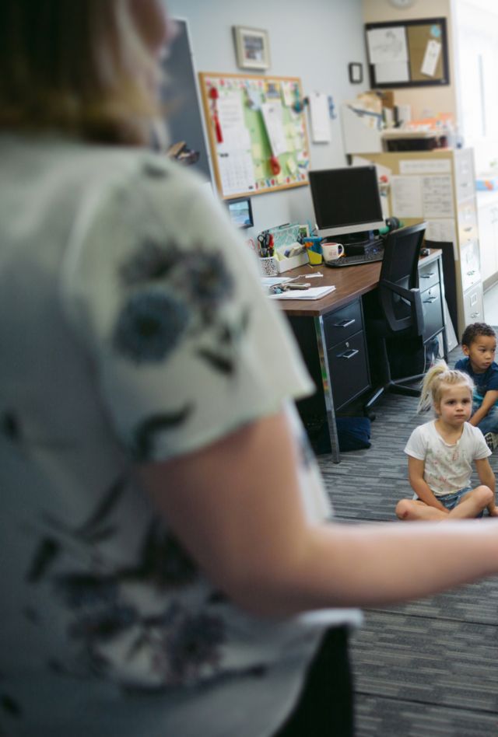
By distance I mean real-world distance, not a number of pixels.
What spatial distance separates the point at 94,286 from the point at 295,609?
0.74ft

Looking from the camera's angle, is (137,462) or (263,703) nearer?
(137,462)

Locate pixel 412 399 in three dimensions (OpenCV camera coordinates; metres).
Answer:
(0.92, 0.17, 3.96)

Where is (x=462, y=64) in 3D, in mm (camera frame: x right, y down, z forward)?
(1890, -2689, 6246)

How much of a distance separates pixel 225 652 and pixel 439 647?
1679mm

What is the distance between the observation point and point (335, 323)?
3293mm

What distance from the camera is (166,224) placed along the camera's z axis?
36cm

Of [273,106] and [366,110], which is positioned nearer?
[273,106]

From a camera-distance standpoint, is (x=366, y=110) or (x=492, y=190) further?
(x=492, y=190)

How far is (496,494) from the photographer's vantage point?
273 centimetres

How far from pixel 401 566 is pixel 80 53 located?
36 centimetres

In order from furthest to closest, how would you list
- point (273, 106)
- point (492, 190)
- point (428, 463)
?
point (492, 190), point (273, 106), point (428, 463)

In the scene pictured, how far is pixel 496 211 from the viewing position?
607 cm

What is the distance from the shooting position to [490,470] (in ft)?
8.49

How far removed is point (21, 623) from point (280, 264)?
3.71 m

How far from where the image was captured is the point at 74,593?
0.43m

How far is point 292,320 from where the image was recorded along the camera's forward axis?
338cm

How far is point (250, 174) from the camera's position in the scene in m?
3.99

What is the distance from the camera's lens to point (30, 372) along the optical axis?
1.26ft

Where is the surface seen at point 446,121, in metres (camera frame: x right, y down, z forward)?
(1.46, -1.83, 5.22)

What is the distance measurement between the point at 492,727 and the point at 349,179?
10.9 feet

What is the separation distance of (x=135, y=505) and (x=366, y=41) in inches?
215

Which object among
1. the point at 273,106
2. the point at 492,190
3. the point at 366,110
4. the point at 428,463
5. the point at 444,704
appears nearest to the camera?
the point at 444,704
